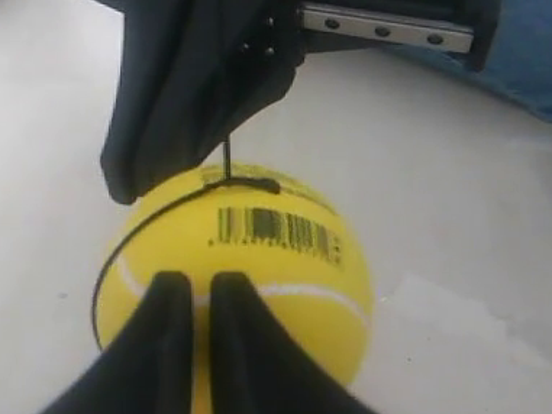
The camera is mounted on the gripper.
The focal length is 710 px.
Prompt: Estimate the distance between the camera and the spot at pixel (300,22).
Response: 201 mm.

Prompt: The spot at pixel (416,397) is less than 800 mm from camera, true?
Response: Yes.

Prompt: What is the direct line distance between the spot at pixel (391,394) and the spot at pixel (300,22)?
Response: 221 mm.

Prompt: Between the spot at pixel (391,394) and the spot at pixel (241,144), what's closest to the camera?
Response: The spot at pixel (391,394).

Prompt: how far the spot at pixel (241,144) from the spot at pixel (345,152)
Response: 76 mm.

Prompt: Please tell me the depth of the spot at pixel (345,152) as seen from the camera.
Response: 521 mm.

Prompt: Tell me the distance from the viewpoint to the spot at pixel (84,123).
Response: 530 mm.

